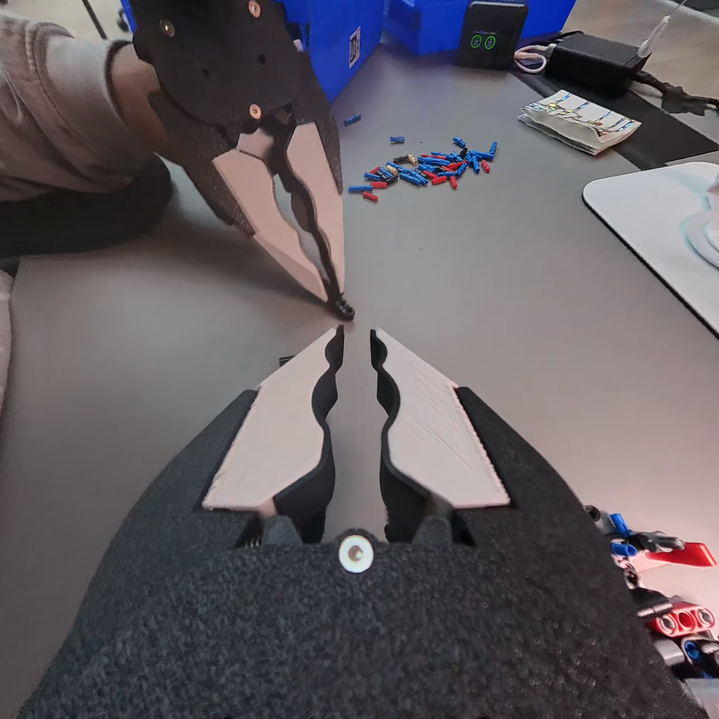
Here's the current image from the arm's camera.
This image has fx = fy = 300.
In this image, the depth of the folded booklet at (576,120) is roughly 324 mm.
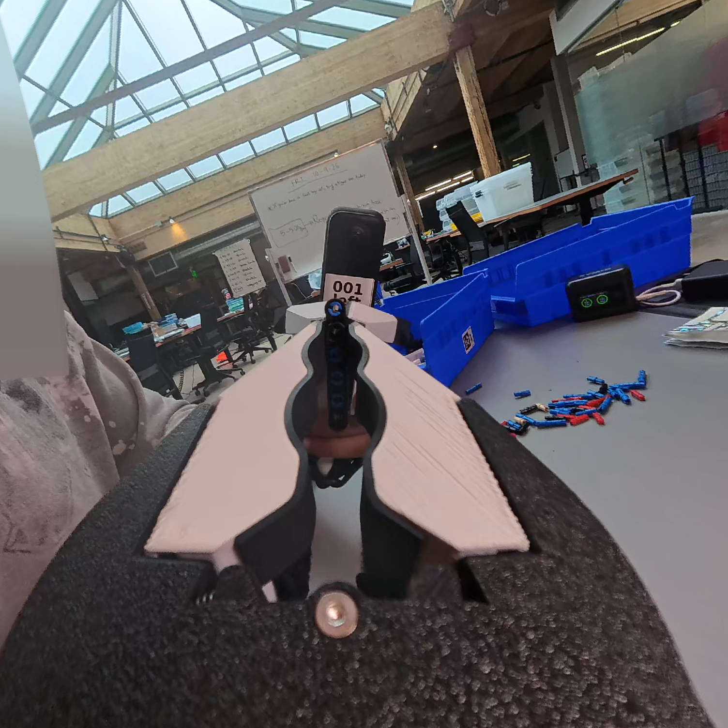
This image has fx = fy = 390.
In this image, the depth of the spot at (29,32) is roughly 4478 mm.
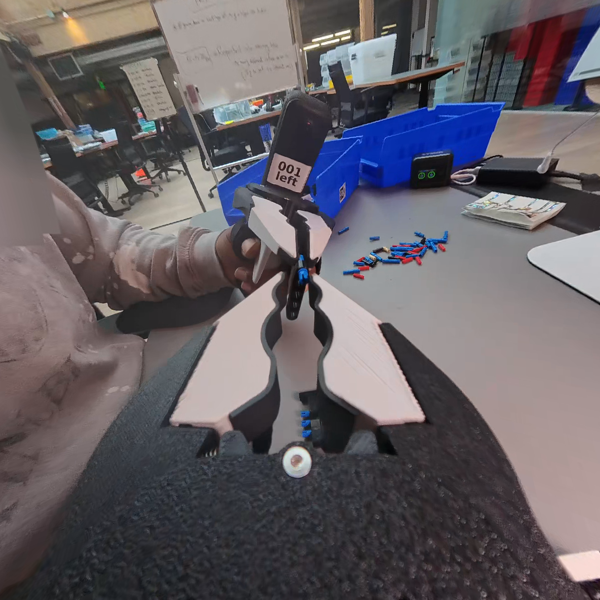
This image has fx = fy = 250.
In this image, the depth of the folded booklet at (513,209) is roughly 378 mm.
